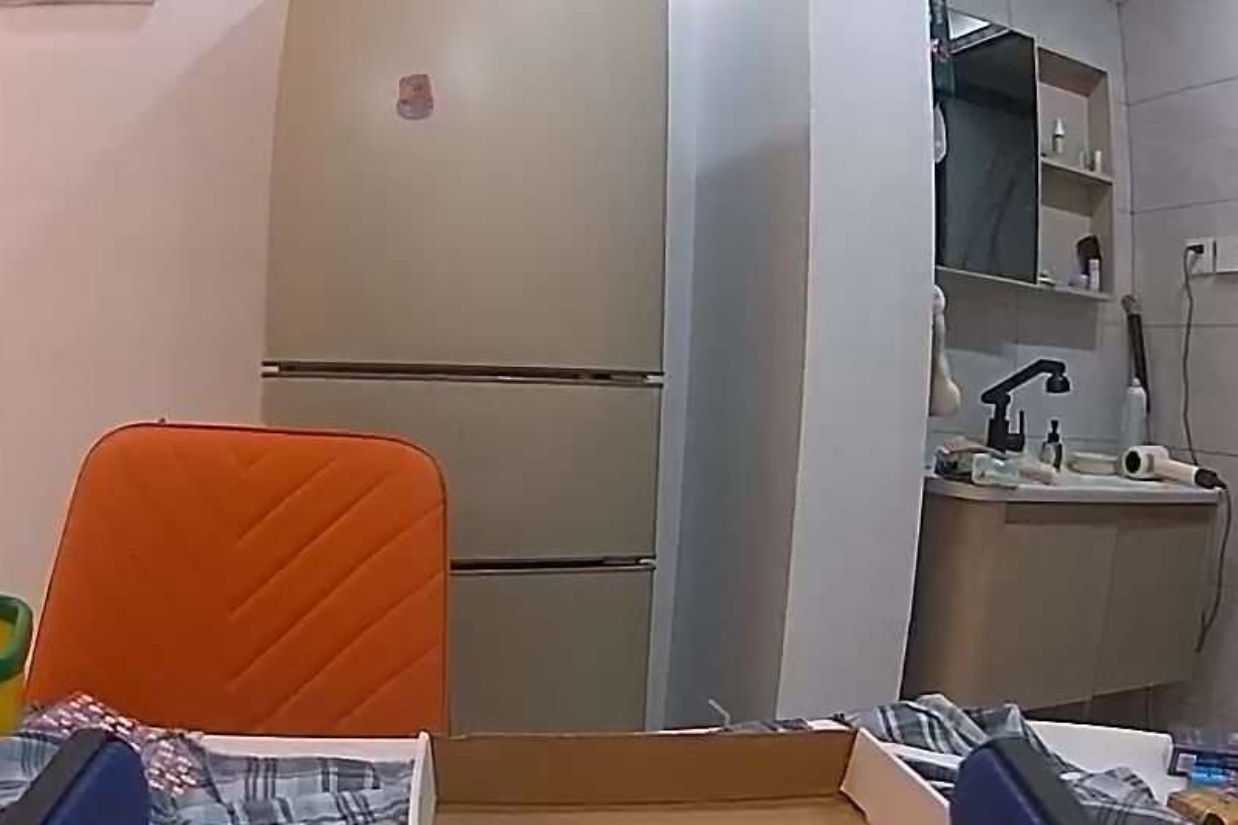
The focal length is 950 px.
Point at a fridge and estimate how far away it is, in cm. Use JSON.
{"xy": [466, 293], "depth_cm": 119.3}
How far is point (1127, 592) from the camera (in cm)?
159.0
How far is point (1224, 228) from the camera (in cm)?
175.9
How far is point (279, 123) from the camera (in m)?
1.12
